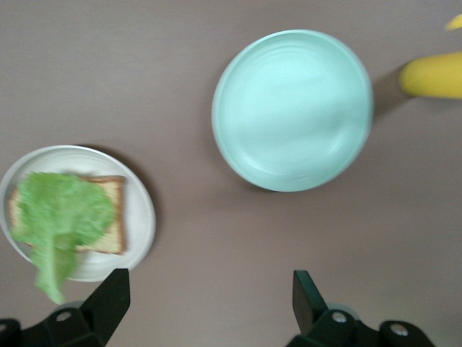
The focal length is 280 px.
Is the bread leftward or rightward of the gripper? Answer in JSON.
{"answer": "left"}
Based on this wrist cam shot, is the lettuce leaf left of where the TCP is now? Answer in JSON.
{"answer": true}
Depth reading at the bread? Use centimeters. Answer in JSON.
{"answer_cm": 38.9}
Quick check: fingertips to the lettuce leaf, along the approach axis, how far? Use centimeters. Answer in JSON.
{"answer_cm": 18.7}
